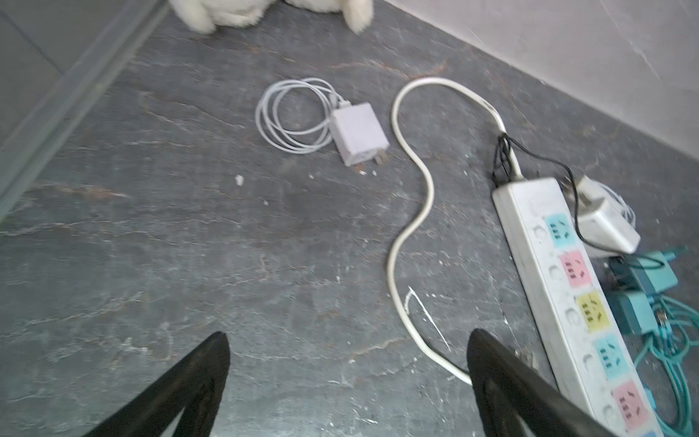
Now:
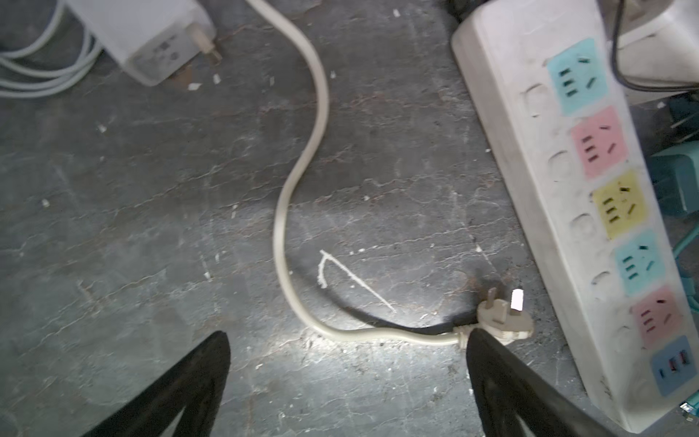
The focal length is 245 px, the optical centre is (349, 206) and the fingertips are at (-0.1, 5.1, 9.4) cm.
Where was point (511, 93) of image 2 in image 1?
[527, 226]
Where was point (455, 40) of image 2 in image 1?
[495, 194]
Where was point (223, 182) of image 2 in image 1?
[363, 224]
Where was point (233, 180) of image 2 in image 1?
[369, 226]
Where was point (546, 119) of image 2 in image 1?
[546, 246]
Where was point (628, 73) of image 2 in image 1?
[584, 237]
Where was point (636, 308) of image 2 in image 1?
[615, 392]
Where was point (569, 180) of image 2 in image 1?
[561, 284]
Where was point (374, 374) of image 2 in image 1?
[430, 400]
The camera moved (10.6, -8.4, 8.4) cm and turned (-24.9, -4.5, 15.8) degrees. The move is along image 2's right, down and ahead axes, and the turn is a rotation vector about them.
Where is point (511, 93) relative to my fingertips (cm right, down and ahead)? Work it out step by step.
In image 1: (527, 226)
Lens distortion: small
Corrected for the turn = (527, 226) rotated by (24.9, 4.5, -15.8) degrees = (564, 50)
Shift in x = 564 - 511 = 53 px
Pixels from centre = 564 - 349 = 215 px
Depth = (focal length * move right - pixels from centre * move ahead) / shift = (245 * 10.6 - 215 * 8.4) / 53 = (2597 - 1806) / 53 = 791 / 53 = 14.9 cm
Right of the camera: about 9.8 cm
Down from the camera: about -6.4 cm
From the fingertips = (right, down, depth) - fingertips = (9.8, -6.4, 14.9) - (-0.1, 5.1, 9.4) = (9.9, -11.5, 5.5) cm
Would the fingertips close on that exact spot? no
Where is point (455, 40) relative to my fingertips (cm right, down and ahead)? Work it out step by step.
In image 1: (495, 194)
Lens distortion: small
Corrected for the turn = (495, 194) rotated by (24.9, 4.5, -15.8) degrees = (524, 19)
Shift in x = 524 - 455 = 69 px
Pixels from centre = 524 - 349 = 175 px
Depth = (focal length * move right - pixels from centre * move ahead) / shift = (245 * 10.6 - 175 * 8.4) / 69 = (2597 - 1470) / 69 = 1127 / 69 = 16.3 cm
Right of the camera: about 7.1 cm
Down from the camera: about -10.3 cm
From the fingertips = (right, down, depth) - fingertips = (7.1, -10.3, 16.3) - (-0.1, 5.1, 9.4) = (7.2, -15.4, 6.9) cm
Would the fingertips close on that exact spot? no
